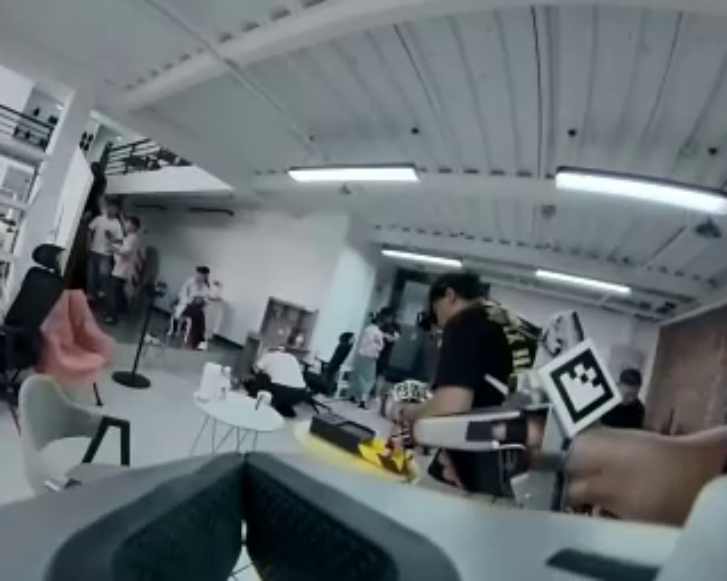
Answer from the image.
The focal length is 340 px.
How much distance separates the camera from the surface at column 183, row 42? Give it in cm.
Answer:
approximately 191.5 centimeters
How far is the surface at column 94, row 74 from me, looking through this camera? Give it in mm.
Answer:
approximately 2162 millimeters
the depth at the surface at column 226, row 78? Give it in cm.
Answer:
approximately 238.5 centimeters
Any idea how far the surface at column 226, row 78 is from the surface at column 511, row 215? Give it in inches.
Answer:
approximately 131.8 inches
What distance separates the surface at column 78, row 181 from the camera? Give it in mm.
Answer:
approximately 3774 millimeters
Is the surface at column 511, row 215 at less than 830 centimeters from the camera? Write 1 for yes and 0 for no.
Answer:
1
